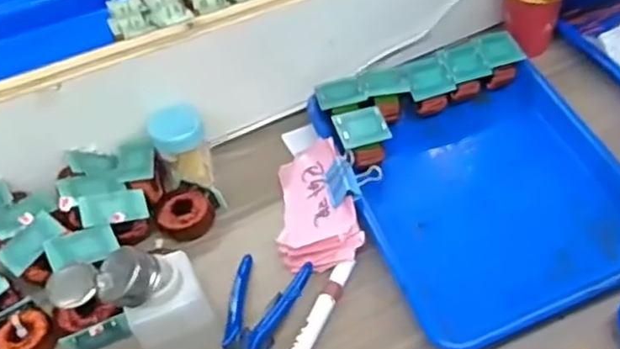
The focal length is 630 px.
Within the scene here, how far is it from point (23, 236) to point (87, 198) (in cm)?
5.6

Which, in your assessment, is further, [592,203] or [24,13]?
[24,13]

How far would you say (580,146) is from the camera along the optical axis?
604 millimetres

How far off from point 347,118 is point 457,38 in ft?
0.655

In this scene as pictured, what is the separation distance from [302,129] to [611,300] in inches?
13.74

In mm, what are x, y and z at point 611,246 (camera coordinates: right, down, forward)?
(278, 66, 540)

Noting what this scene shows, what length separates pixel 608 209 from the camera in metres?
0.559

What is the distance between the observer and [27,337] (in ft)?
1.778

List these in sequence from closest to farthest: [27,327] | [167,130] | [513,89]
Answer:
[27,327], [167,130], [513,89]

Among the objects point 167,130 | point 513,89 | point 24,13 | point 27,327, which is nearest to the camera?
point 27,327

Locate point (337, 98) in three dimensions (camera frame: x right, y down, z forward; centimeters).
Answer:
(3.2, -7.3, 63.3)

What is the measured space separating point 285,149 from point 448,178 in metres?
0.171

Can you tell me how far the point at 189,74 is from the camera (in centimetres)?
69.4

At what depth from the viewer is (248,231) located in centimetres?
61.0

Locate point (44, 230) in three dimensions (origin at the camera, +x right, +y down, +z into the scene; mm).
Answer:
(-208, 48, 560)

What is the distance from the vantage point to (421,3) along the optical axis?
0.697 meters

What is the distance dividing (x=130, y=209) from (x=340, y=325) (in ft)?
0.673

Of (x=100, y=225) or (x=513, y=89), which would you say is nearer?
(x=100, y=225)

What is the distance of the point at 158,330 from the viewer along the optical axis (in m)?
0.483

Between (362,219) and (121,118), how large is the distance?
0.283 metres

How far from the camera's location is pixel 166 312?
476 mm

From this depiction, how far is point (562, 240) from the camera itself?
570mm

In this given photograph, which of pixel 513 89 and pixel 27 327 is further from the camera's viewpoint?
pixel 513 89
